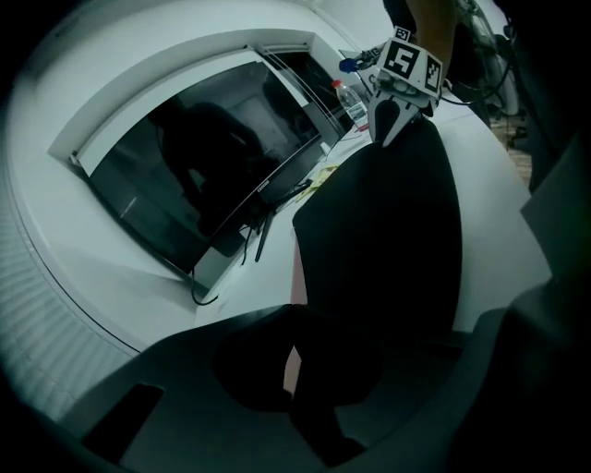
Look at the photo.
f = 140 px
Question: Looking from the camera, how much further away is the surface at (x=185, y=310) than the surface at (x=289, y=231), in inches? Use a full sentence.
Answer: The surface at (x=185, y=310) is farther from the camera than the surface at (x=289, y=231) by 2.9 inches.

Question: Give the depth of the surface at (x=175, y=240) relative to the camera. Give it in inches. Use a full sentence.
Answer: Looking through the camera, the surface at (x=175, y=240) is about 11.1 inches away.

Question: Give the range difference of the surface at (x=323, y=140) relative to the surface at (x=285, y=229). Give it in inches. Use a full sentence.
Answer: The distance from the camera to the surface at (x=323, y=140) exceeds that to the surface at (x=285, y=229) by 9.9 inches.

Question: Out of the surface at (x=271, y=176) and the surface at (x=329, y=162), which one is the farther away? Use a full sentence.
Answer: Of the surface at (x=271, y=176) and the surface at (x=329, y=162), the more distant from the viewpoint is the surface at (x=329, y=162).

